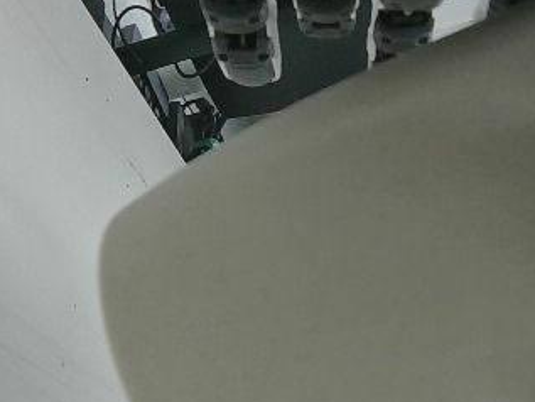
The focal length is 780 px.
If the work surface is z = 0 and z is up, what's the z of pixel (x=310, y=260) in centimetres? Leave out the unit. 22.7
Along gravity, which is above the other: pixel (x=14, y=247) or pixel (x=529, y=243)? pixel (x=529, y=243)
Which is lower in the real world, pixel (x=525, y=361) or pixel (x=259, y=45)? pixel (x=259, y=45)
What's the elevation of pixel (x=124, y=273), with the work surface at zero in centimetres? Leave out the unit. 19.5
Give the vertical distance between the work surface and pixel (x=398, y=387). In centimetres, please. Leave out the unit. 23.5
